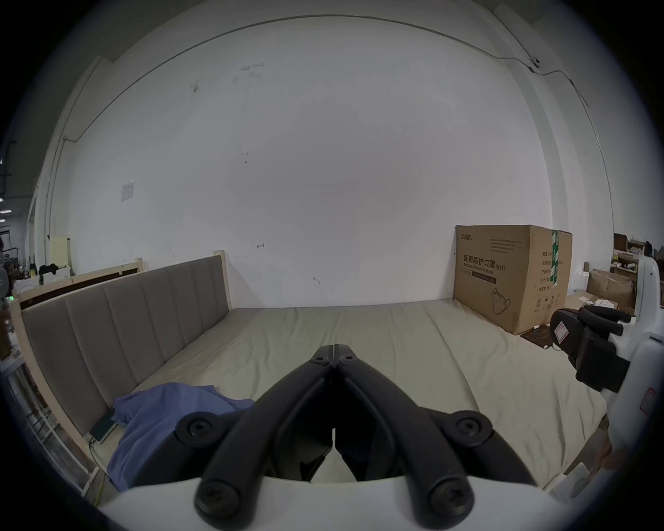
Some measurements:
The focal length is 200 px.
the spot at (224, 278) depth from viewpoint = 1124 mm
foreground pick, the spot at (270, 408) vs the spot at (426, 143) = the spot at (270, 408)
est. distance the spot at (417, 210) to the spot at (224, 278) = 1282 mm
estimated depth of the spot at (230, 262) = 1157 mm
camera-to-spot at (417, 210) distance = 1121 mm
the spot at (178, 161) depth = 1031 mm
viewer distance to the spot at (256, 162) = 1060 mm
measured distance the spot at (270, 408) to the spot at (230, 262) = 1274 mm
